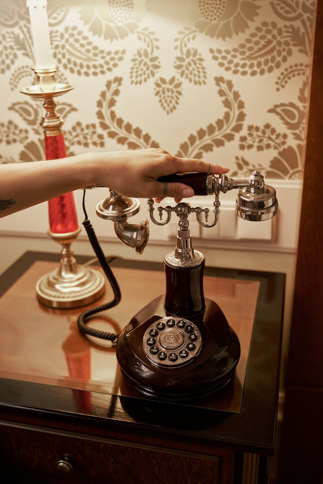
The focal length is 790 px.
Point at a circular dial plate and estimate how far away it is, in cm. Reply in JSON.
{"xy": [172, 342], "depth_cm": 101.4}
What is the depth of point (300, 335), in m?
1.284
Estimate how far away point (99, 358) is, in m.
1.125
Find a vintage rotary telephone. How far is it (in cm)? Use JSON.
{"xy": [180, 314], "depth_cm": 104.1}
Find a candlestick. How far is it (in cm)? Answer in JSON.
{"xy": [61, 211], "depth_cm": 124.0}
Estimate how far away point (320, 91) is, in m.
1.091
